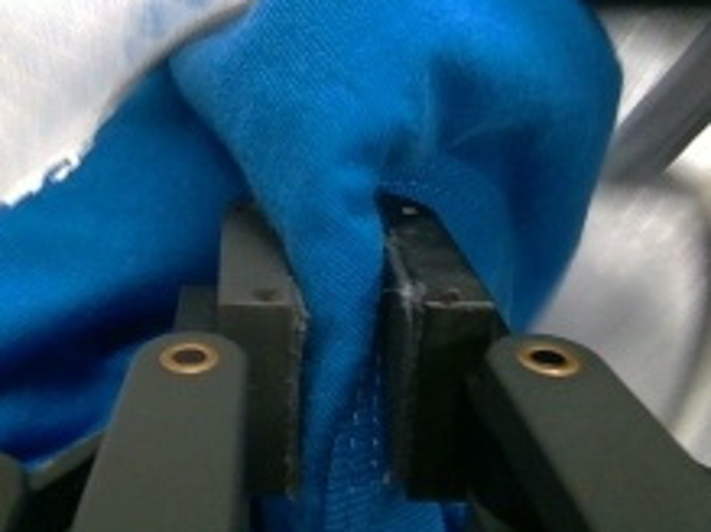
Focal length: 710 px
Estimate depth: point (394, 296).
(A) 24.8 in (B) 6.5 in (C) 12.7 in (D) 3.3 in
(D)

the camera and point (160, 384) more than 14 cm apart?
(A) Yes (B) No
(B)

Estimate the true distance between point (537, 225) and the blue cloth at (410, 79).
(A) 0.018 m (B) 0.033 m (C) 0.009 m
(B)

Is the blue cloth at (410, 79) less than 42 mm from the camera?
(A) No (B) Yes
(A)

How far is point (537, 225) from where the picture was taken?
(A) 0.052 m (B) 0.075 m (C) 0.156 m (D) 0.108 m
(D)

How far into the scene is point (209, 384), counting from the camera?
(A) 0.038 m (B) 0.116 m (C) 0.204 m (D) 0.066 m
(D)

